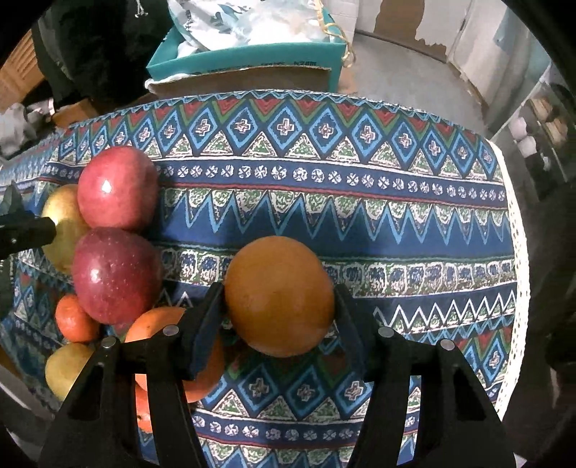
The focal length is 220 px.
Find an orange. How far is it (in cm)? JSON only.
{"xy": [279, 289], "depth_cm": 9.1}
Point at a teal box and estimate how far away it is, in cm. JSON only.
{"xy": [162, 65], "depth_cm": 26.1}
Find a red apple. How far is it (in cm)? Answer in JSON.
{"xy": [117, 269], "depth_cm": 9.8}
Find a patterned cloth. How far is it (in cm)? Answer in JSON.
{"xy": [400, 198], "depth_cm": 16.4}
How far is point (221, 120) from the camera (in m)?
0.17
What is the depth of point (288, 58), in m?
0.28
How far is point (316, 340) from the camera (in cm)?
9.6
